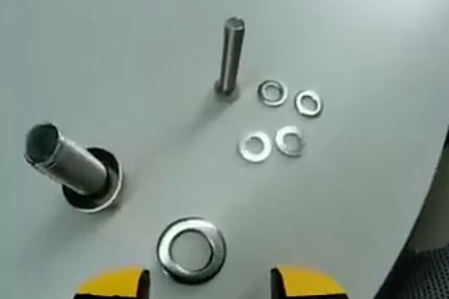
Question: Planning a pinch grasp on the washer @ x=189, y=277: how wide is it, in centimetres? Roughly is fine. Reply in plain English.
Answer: Approximately 4 cm.

